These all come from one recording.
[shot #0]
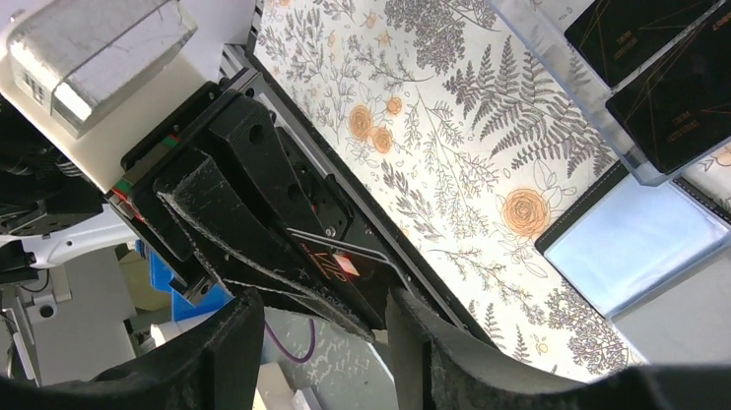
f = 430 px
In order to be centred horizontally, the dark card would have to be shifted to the left.
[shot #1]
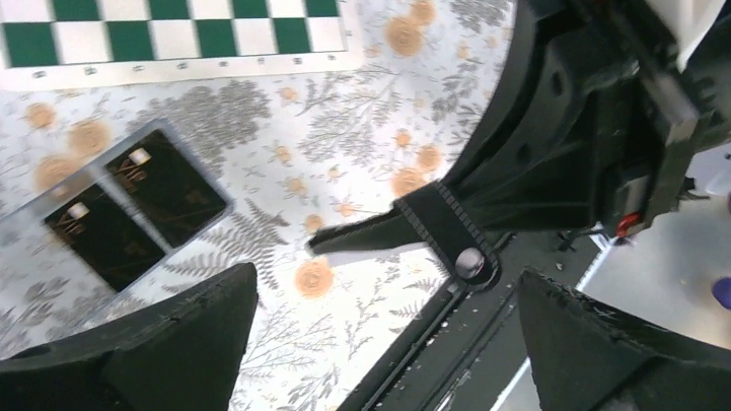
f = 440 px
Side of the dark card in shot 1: left.
